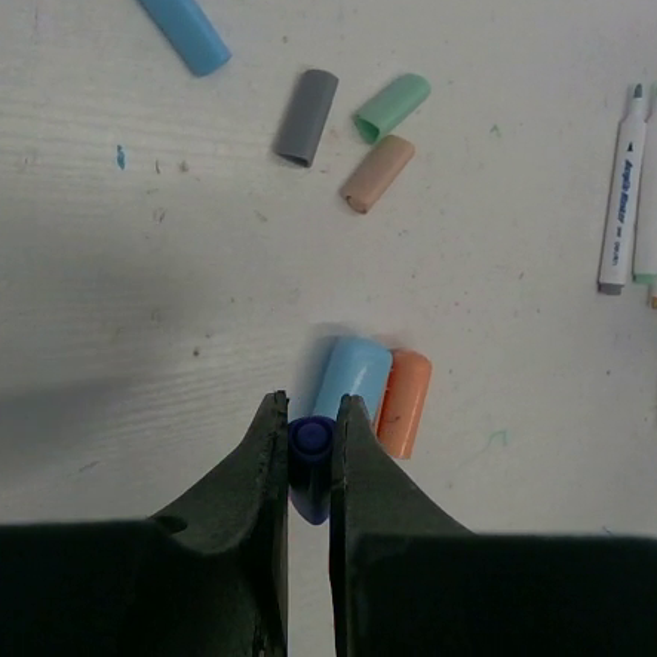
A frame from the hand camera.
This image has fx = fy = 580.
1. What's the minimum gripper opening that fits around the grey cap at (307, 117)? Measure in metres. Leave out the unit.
0.013
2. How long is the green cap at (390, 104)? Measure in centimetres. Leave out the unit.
3.2
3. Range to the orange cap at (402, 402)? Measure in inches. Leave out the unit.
8.6
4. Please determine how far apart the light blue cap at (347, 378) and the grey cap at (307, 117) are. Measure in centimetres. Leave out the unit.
9.0
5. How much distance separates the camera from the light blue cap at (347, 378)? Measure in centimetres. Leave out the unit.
20.5
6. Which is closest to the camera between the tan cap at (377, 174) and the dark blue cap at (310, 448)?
dark blue cap
